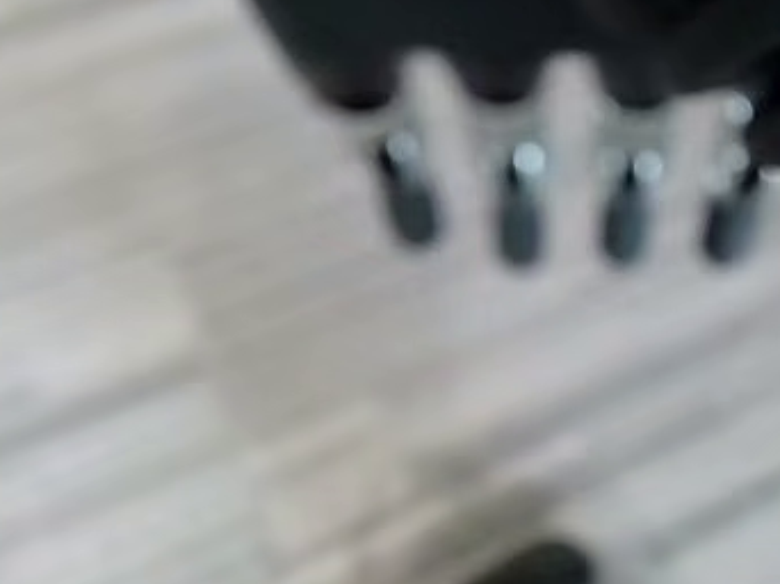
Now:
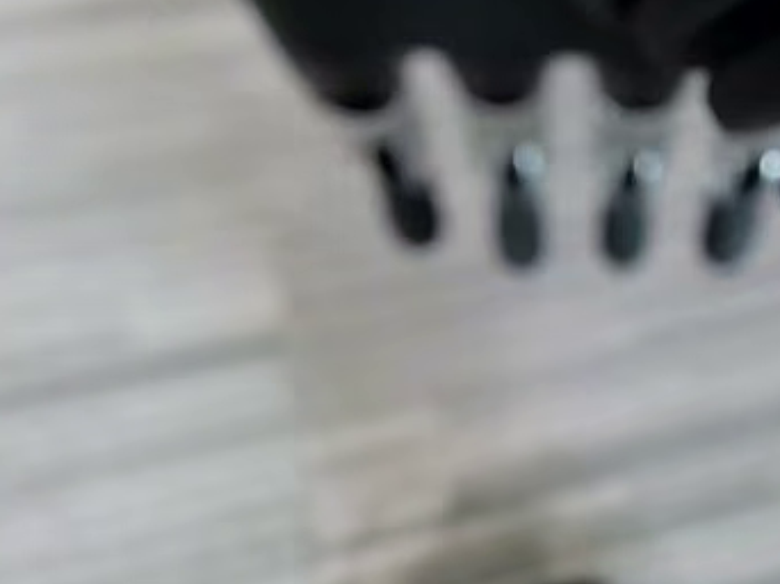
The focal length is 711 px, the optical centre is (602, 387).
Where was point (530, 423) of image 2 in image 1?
[468, 396]
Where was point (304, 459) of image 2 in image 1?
[246, 476]
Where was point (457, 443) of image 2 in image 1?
[399, 430]
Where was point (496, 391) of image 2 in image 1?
[427, 371]
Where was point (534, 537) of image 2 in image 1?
[495, 505]
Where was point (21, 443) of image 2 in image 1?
out of view
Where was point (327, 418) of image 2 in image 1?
[260, 430]
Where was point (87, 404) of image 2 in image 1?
[4, 465]
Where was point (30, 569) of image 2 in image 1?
out of view
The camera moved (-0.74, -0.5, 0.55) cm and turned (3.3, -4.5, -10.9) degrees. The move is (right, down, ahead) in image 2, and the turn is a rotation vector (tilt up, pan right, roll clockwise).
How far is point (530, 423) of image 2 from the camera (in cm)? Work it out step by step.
In image 1: (468, 396)
Lens distortion: small
With the camera's turn undone = (468, 396) rotated by (-3.3, 4.5, 10.9) degrees = (521, 416)
Disparity in x = 521 - 530 = -9 px, too small to triangulate
Estimated depth ~ 57.4 cm
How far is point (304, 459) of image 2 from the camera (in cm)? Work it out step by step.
In image 1: (246, 476)
Lens distortion: small
With the camera's turn undone = (246, 476) rotated by (-3.3, 4.5, 10.9) degrees = (297, 452)
Disparity in x = 297 - 304 = -7 px, too small to triangulate
Estimated depth ~ 53.3 cm
